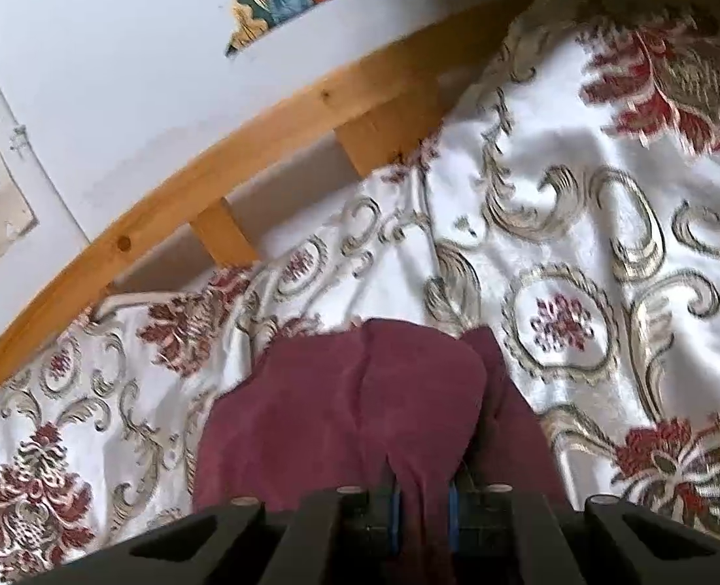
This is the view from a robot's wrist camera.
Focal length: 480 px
> Estimate the distance that separates the wooden bed rail near (169, 211) and the point at (135, 413). (Unit: inches) Roughly is fine. Leave out the unit.
9
> Estimate the distance that separates the point at (433, 222) and the point at (429, 260). (Unit: inches) Roughly is fine. Leave out the unit.
2
> Estimate the distance that separates the point at (565, 86) and the point at (242, 136). (Unit: inches) Roughly is fine. Leave out the unit.
13
> Estimate the distance that separates the point at (142, 370) and the point at (711, 499). (Unit: inches) Roughly is fine. Leave out the unit.
21
> Which of the wooden bed rail near (169, 211) and the point at (429, 260) is at the front, depth-wise?
point at (429, 260)
> Let me know how far beyond the point at (711, 499) the point at (142, 370) sits along the viewing direction. (Unit: inches) Roughly is fine. Leave out the unit.
14
